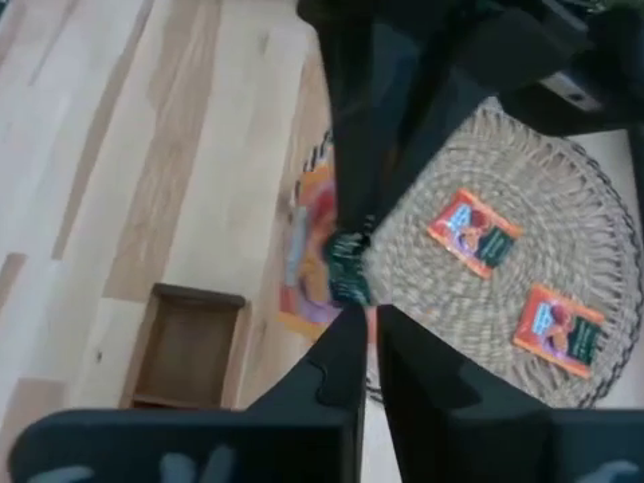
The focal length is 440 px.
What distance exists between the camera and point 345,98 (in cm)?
13.5

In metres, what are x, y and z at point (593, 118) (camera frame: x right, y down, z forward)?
(0.109, -0.049, 0.173)

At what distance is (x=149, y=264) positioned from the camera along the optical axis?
393 mm

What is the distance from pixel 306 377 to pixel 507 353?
389 millimetres

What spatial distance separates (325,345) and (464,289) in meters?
0.37

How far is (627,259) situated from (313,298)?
449 mm

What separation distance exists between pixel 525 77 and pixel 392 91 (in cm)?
4.4

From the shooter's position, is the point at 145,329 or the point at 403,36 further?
the point at 145,329

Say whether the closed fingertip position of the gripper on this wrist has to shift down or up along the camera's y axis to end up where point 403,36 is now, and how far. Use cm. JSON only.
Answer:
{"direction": "up", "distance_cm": 7.6}

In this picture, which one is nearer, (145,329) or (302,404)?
(302,404)

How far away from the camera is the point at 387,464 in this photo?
36.4 cm

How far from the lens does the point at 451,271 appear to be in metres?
0.42

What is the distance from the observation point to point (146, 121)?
44.1 cm

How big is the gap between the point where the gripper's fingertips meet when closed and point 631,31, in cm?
12.6

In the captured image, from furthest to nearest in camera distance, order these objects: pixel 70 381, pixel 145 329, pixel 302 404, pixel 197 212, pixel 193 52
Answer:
pixel 193 52, pixel 197 212, pixel 70 381, pixel 145 329, pixel 302 404

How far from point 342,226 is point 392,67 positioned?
0.05 m

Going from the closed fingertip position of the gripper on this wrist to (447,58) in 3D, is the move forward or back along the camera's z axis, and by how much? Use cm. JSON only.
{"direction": "forward", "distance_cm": 2.0}

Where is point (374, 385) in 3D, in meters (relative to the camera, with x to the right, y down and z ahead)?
(0.047, 0.127, 0.382)

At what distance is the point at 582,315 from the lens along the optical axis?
42.4 centimetres

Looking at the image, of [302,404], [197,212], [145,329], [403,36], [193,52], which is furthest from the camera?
[193,52]

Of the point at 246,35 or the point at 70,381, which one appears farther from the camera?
the point at 246,35

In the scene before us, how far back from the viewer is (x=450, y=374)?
0.225 ft

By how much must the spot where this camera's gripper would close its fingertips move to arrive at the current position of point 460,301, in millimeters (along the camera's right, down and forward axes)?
(121, 38, 307)

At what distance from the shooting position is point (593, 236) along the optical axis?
1.510 ft

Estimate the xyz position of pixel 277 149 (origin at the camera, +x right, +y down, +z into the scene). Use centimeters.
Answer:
(-4.6, -9.4, 45.1)

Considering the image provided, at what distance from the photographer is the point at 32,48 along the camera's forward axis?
0.45m

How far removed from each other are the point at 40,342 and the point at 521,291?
0.43 meters
